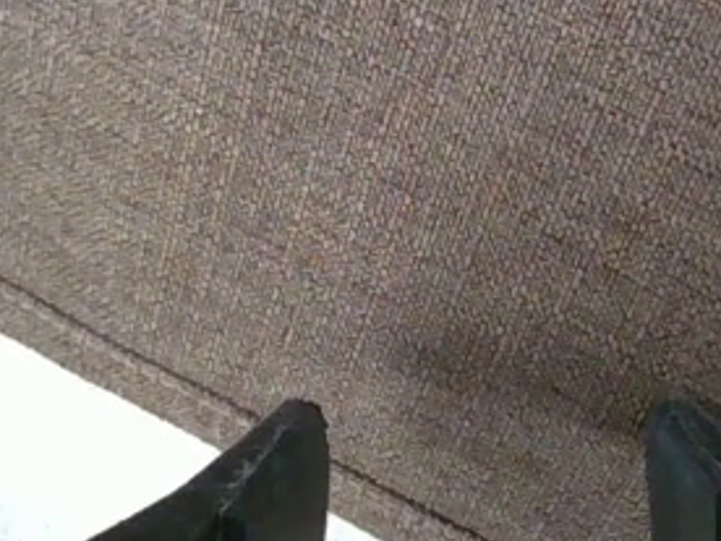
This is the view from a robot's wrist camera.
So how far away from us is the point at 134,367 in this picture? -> ~18.5 cm.
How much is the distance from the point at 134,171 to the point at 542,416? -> ~6.8 cm.
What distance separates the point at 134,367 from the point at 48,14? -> ~5.5 cm.
